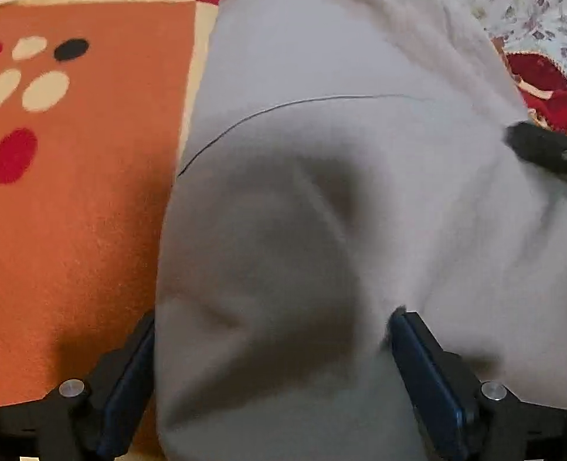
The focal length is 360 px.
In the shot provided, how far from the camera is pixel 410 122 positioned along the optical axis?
12.6 cm

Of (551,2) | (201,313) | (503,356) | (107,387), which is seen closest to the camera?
(107,387)

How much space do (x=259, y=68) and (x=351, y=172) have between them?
0.164ft

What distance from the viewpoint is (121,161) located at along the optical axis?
15.5 centimetres

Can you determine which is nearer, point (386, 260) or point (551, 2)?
point (386, 260)

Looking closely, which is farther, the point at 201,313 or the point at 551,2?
the point at 551,2

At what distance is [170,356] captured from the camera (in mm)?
90

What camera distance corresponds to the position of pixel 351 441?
0.082 metres

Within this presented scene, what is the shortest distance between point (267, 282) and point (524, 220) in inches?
4.97

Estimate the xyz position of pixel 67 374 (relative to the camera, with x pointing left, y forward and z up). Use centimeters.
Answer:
(7.6, 10.5, -5.1)

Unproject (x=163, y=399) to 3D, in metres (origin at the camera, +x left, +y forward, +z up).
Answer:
(0.032, 0.085, -0.045)

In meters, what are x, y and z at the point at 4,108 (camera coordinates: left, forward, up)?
(0.159, 0.153, 0.070)

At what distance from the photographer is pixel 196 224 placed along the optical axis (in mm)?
103

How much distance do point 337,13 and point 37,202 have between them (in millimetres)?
156

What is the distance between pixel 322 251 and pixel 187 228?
3.9 cm

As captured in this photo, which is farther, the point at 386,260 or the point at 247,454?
the point at 386,260

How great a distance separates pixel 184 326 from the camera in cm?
9.4

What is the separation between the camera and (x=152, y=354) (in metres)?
0.093

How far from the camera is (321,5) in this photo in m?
0.139

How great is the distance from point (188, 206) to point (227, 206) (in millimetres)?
13

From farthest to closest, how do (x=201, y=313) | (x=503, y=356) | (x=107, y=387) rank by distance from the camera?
1. (x=503, y=356)
2. (x=201, y=313)
3. (x=107, y=387)

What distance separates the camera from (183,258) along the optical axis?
101 millimetres
